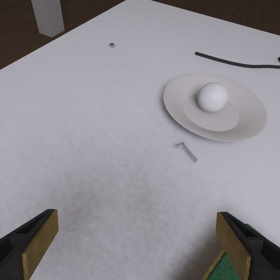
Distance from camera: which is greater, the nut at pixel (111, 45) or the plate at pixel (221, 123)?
The nut.
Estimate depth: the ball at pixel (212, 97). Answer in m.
0.313 m.
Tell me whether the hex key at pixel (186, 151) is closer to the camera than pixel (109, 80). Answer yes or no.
Yes.
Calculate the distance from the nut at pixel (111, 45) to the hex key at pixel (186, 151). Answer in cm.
27.9 cm.
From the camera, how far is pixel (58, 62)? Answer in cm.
40.6 cm.
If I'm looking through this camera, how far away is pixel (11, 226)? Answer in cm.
21.9 cm.
